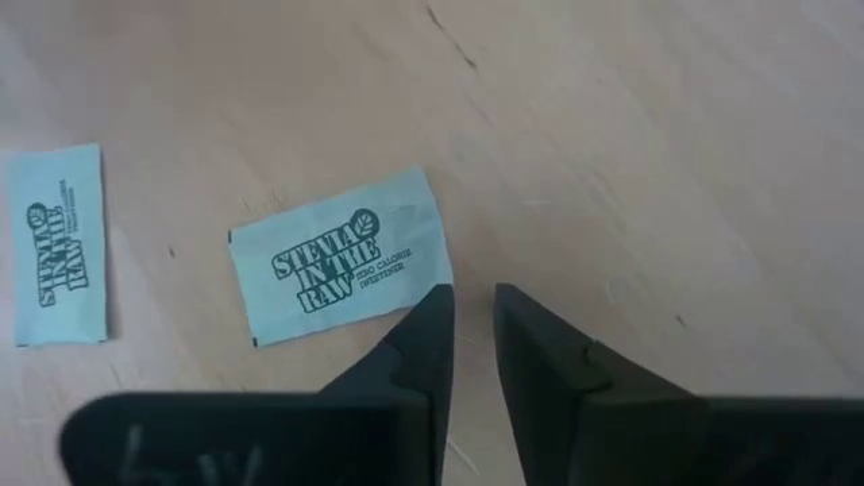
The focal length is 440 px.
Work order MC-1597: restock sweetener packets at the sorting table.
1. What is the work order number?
MC-1597
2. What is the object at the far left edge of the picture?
A stevia sweetener packet
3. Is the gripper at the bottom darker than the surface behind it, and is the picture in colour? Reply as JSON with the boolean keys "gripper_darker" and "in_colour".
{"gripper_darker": true, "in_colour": true}
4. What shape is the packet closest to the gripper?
Rectangular
